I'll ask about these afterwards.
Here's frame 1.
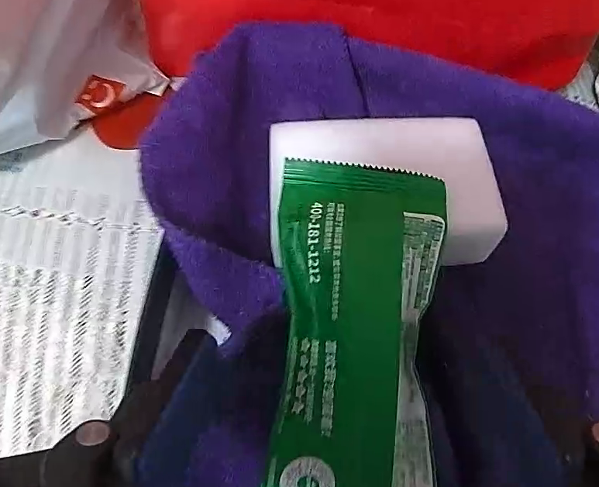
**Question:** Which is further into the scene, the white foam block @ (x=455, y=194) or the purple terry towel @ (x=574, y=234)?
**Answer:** the purple terry towel

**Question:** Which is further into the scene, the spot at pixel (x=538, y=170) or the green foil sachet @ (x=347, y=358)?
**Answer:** the spot at pixel (x=538, y=170)

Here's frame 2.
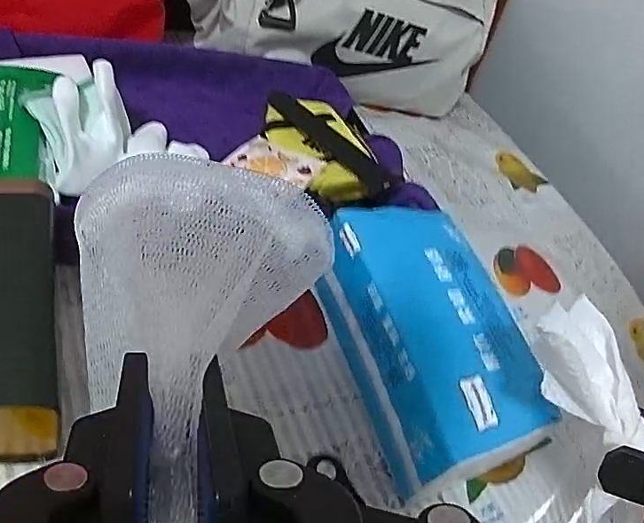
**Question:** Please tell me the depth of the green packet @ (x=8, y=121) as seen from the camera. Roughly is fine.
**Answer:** 286 millimeters

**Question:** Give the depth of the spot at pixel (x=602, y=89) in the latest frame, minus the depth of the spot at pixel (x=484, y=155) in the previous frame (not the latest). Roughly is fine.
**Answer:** 471 millimeters

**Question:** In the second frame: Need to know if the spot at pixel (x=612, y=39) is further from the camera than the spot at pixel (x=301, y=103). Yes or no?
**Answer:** yes

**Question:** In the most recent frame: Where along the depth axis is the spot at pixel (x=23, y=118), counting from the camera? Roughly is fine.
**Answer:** 287 millimeters

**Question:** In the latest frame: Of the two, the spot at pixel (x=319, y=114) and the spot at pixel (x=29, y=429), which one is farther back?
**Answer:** the spot at pixel (x=319, y=114)

